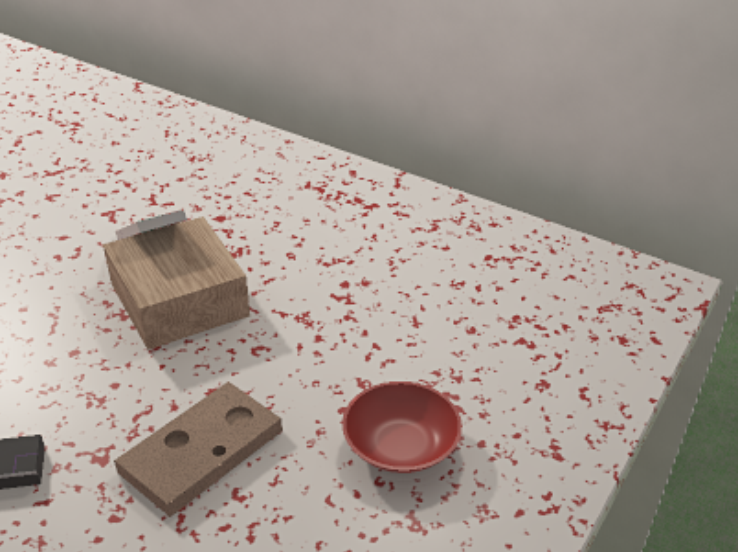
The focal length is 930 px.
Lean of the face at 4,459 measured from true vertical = 90 degrees
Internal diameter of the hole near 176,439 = 1.9 centimeters
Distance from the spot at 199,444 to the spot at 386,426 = 14.8 centimeters
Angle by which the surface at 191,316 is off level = 90 degrees
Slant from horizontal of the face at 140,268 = 0 degrees
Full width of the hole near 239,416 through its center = 2.2 centimeters
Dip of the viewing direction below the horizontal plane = 38 degrees
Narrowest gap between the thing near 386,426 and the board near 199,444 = 5.0 centimeters
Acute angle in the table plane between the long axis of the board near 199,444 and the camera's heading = 41 degrees
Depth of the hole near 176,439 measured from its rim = 0.7 centimeters
